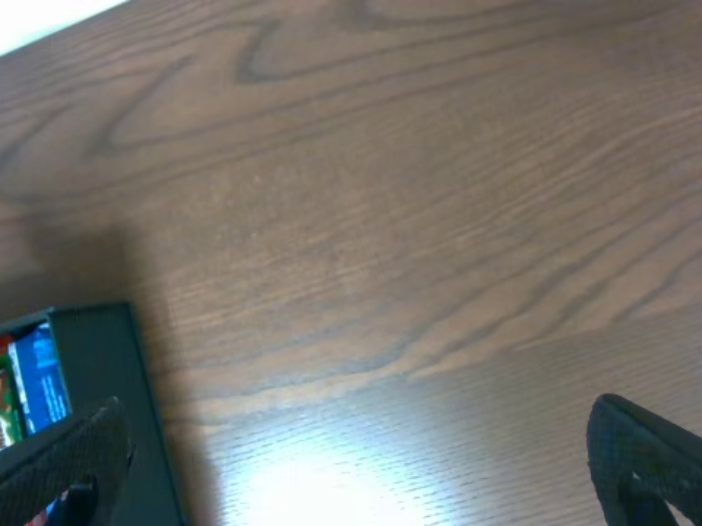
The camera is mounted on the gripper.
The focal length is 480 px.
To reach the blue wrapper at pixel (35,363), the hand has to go left.
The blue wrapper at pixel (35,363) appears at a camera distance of 31cm.
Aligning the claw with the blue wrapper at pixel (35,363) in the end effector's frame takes 21cm to the left and 12cm down.
